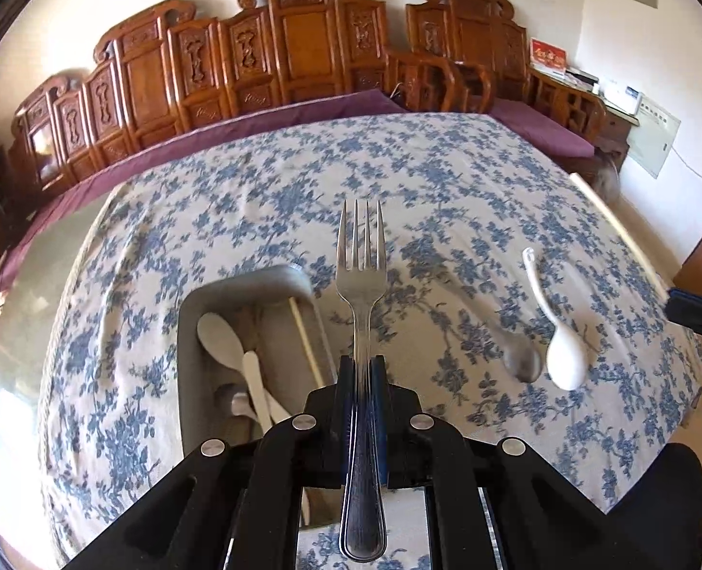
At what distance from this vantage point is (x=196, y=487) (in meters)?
0.051

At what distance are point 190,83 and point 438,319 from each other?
4.293 feet

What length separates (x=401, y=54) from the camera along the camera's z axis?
0.858m

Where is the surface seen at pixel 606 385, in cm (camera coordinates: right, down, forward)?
(26.9, 10.5, 21.1)

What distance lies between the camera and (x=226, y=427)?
217mm

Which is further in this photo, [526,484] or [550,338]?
[550,338]

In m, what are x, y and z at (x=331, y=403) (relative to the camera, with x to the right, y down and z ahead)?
(-0.007, 0.039, 0.093)

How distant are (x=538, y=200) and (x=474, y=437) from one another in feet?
1.291

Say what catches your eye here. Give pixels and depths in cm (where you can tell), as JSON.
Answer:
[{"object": "white ceramic spoon", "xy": [562, 348], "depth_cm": 22.2}, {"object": "steel fork", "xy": [361, 272]}, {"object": "grey tray", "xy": [190, 310], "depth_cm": 24.2}, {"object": "chopstick", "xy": [305, 339], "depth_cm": 26.5}]

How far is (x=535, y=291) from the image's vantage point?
0.952 feet

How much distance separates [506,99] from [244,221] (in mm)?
1504

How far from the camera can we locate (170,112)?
930 millimetres

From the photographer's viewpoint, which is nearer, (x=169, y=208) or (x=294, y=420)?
(x=294, y=420)

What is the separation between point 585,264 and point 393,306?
0.287 m

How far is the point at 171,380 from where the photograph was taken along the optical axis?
24.5 cm

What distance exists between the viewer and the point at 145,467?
18.6cm

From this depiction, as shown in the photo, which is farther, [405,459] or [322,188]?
[322,188]

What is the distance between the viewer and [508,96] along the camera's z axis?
1164mm
